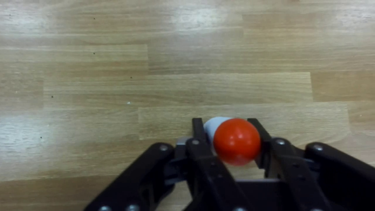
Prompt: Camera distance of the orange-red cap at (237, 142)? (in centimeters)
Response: 13.0 centimeters

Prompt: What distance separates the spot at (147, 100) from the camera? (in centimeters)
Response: 17.9 centimeters

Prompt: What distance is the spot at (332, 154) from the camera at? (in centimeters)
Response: 11.2 centimeters

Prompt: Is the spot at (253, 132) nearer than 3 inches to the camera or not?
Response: no

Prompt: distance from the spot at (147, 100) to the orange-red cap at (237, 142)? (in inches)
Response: 3.3 inches

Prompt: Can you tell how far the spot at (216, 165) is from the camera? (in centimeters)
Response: 9.7 centimeters

